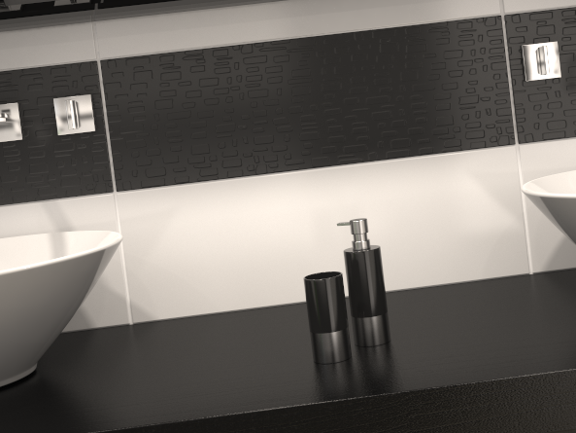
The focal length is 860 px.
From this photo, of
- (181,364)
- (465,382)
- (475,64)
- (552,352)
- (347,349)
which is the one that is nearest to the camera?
(465,382)

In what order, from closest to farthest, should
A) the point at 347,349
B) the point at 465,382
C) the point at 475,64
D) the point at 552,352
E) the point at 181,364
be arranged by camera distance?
the point at 465,382, the point at 552,352, the point at 347,349, the point at 181,364, the point at 475,64

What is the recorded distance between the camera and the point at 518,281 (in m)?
1.77

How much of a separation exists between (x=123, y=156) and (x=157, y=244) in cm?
20

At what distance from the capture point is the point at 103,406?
1329 mm

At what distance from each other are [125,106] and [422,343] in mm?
820

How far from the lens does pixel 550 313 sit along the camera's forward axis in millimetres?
1486

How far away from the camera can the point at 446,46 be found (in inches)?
70.2

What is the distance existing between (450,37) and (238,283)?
2.26 ft

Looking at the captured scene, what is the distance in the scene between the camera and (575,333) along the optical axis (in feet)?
4.43

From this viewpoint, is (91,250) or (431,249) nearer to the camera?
(91,250)

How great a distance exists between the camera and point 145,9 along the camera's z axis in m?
1.74

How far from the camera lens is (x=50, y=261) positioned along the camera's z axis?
4.50ft

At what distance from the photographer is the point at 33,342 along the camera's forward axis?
4.85 feet

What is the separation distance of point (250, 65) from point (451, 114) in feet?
1.44

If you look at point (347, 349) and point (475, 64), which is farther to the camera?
point (475, 64)

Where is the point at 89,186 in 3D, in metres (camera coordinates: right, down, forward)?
(-0.41, -0.07, 1.85)

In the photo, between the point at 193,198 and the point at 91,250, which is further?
the point at 193,198

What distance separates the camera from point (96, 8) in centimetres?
171

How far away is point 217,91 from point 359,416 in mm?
851

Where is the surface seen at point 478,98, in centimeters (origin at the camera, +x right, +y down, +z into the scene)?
(40, -25, 179)

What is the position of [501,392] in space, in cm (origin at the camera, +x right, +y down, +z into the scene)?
(29, 24, 119)

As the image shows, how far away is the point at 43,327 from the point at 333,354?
479 mm
